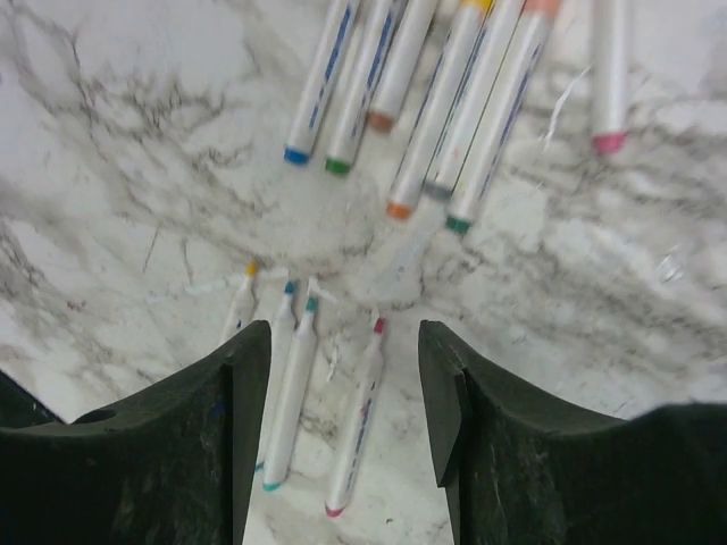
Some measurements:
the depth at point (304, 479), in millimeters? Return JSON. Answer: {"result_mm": 248}
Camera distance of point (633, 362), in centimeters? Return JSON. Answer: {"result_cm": 19.8}
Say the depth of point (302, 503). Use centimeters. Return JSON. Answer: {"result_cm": 25.1}
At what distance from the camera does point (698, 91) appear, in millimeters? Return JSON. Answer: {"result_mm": 176}
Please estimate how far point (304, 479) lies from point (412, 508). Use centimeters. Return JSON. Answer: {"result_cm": 6.1}
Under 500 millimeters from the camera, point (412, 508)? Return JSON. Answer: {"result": true}
